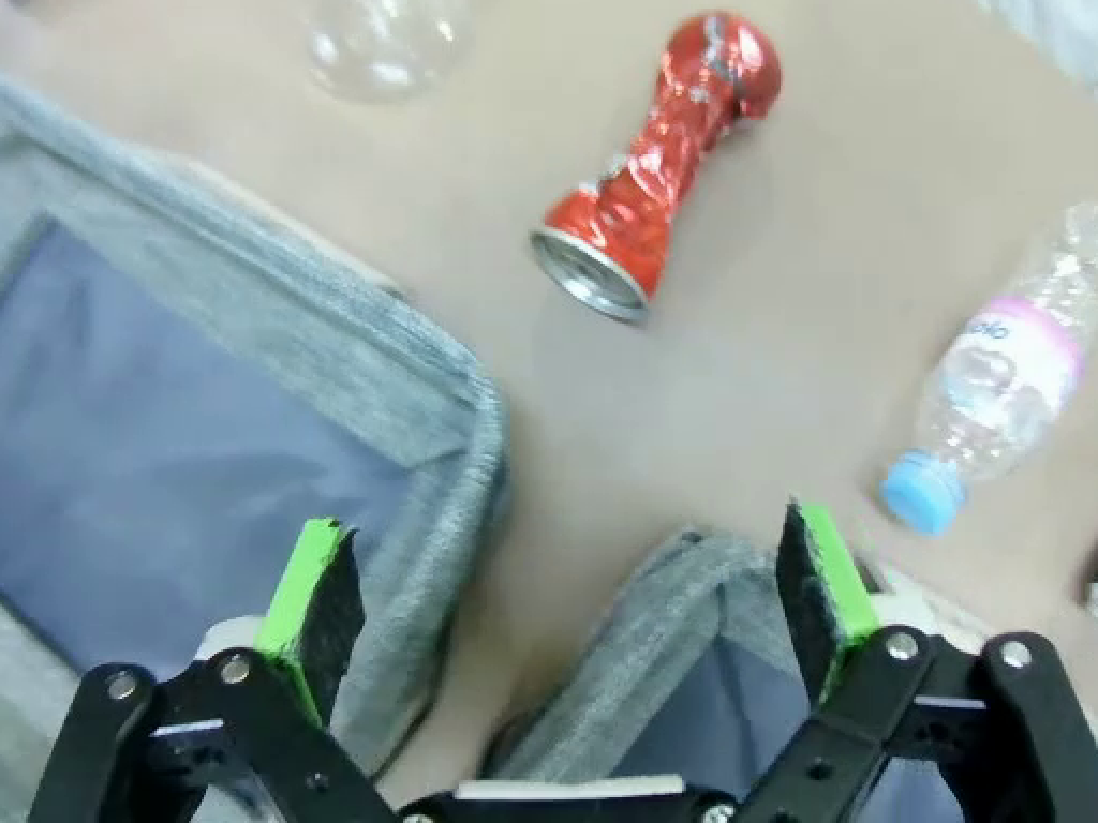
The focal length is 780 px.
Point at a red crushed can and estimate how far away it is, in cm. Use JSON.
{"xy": [599, 243], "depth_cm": 27.5}
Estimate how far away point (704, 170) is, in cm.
33.0
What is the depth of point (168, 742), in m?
0.080
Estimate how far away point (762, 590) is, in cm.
27.4
